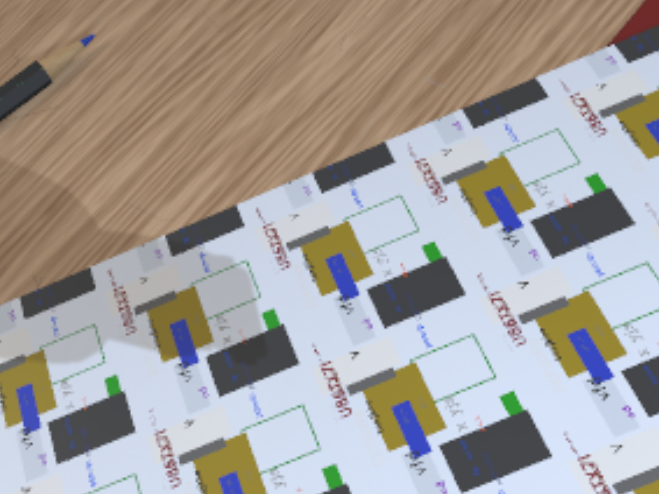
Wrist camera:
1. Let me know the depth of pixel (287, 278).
about 29.5 cm
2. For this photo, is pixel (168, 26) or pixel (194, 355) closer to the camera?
pixel (194, 355)
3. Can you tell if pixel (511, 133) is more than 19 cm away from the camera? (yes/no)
yes
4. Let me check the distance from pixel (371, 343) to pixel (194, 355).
about 5.5 cm
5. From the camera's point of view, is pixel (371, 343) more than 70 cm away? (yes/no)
no
